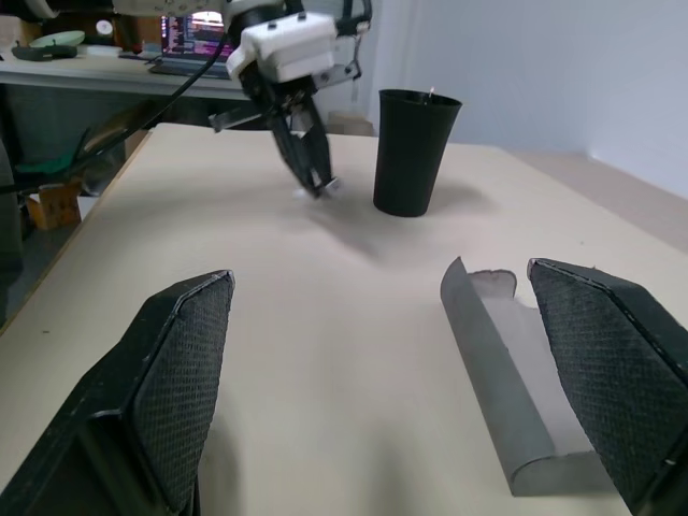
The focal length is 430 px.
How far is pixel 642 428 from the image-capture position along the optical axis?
0.06 metres

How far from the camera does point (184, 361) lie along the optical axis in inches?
2.79

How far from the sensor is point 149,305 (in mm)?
73

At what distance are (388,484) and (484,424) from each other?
0.215 ft

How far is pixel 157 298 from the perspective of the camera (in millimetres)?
76

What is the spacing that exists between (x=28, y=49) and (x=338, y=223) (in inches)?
53.90

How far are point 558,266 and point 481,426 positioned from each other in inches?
6.20

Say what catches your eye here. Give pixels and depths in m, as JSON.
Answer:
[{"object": "cup", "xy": [413, 151], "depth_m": 0.399}]

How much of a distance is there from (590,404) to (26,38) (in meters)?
1.85

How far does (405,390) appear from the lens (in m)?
0.23

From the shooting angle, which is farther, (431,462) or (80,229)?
(80,229)

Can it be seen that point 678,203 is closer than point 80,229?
No

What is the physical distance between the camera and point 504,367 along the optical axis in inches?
8.44

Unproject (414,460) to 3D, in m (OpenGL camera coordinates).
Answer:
(0.036, -0.095, -0.196)

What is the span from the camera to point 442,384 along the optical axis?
0.24 meters

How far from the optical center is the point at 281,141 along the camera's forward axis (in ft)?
1.16

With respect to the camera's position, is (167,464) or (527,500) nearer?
(167,464)

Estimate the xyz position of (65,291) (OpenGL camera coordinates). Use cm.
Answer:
(-18.1, -2.4, -27.9)
